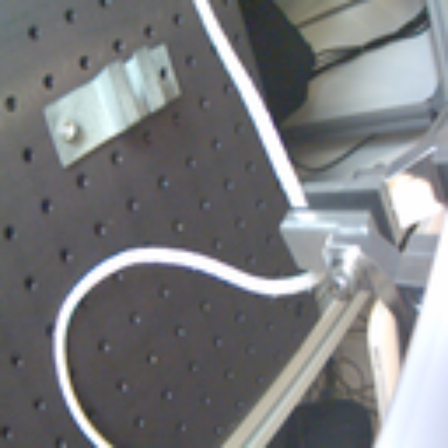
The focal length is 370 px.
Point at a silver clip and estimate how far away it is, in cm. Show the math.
Location: (106, 106)
Edges: (97, 79), (127, 127)
Span in pixels = √((127 − 97)² + (127 − 79)²) = 57 px
Actual span ≈ 3.3 cm
Depth = focal length × actual span ÷ span in pixels = 370 × 3.3 ÷ 57 = 21.4 cm
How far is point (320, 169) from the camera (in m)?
1.171
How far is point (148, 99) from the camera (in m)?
0.209
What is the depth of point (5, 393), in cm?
18.6
